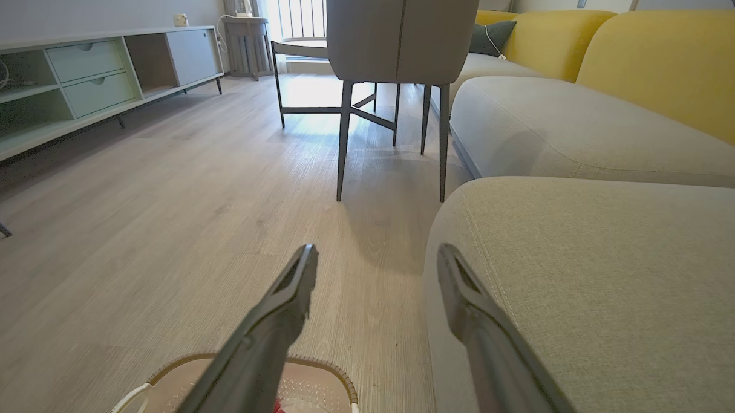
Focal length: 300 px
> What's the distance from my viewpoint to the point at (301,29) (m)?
3.56 m.
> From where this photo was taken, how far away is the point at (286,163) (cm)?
140 cm.
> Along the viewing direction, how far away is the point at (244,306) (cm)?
70 cm.
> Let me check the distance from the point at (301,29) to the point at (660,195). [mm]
3977 mm.
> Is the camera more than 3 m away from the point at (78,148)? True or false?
False.
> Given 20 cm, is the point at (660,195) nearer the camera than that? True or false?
False.
